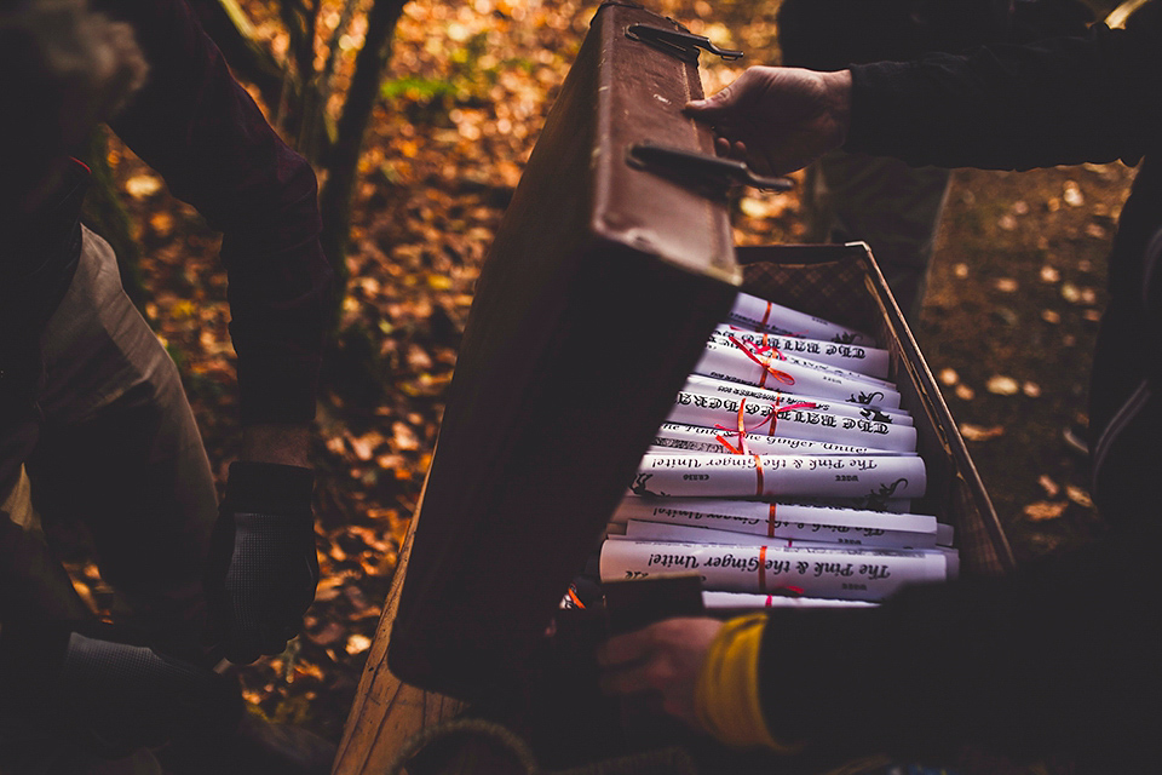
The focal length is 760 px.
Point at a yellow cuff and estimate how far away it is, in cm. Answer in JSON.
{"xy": [735, 688], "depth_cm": 49.2}
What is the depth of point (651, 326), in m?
0.425
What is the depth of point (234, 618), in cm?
68.8
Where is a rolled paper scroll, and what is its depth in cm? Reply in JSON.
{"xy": [780, 567], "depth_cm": 62.9}
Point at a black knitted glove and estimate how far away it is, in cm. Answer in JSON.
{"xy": [262, 558], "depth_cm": 69.2}
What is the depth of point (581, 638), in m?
0.597
